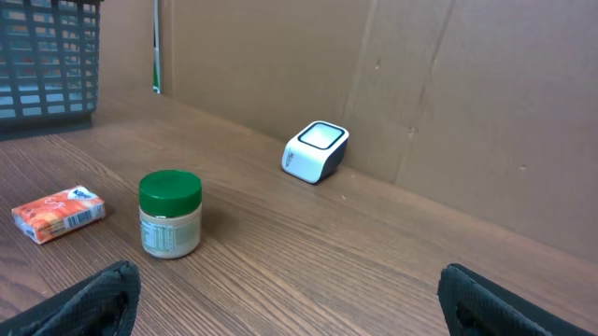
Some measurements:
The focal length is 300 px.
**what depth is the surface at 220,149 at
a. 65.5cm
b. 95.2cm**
a.

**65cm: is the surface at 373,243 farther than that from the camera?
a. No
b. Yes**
a.

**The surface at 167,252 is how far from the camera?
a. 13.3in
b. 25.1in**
a.

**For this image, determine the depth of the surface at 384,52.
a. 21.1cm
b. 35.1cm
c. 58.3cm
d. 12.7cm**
c.

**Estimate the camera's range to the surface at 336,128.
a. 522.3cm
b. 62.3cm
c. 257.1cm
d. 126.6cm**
b.

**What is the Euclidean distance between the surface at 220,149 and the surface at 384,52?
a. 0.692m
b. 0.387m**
b.

